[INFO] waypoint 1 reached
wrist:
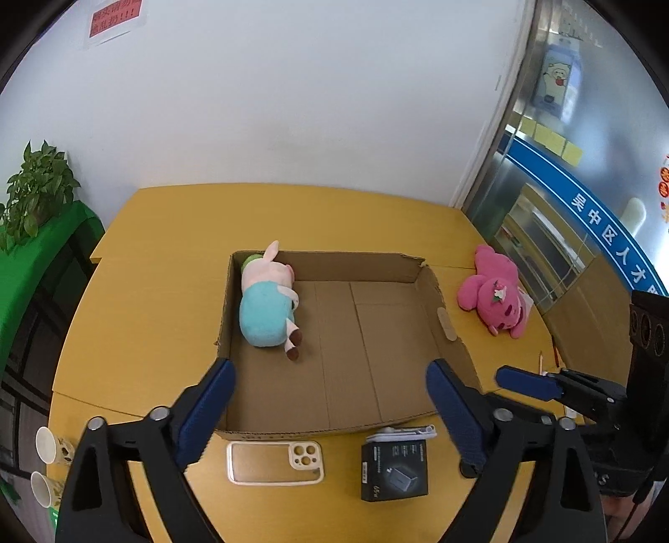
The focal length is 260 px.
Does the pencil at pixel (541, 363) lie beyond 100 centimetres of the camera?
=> No
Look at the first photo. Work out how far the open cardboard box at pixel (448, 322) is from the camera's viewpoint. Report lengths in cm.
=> Approx. 46.0 centimetres
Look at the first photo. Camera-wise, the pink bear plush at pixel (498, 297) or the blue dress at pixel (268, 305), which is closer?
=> The blue dress
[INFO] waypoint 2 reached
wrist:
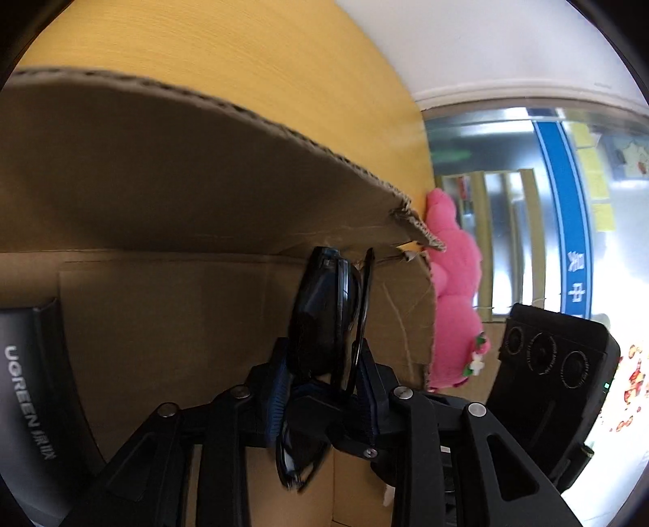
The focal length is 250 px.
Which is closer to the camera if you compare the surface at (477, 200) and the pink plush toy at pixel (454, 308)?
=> The pink plush toy at pixel (454, 308)
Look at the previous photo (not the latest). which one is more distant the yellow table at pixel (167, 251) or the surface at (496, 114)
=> The surface at (496, 114)
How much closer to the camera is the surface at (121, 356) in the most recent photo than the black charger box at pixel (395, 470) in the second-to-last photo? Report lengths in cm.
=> 22.4 centimetres
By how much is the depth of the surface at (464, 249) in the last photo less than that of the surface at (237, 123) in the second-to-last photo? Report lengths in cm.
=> 29.9 centimetres
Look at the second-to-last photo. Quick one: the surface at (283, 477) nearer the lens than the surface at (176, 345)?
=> Yes
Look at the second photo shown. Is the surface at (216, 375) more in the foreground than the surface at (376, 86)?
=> Yes
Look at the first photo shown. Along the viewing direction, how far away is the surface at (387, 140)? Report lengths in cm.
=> Approx. 74.8 centimetres
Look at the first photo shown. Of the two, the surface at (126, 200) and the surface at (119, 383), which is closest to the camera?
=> The surface at (119, 383)
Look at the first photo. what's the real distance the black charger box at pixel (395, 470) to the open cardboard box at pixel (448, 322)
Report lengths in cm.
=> Approx. 29.1 centimetres
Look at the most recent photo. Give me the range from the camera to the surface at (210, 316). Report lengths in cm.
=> Approx. 10.3 centimetres
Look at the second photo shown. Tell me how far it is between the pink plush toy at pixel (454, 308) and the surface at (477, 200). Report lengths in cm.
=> Approx. 42.9 centimetres
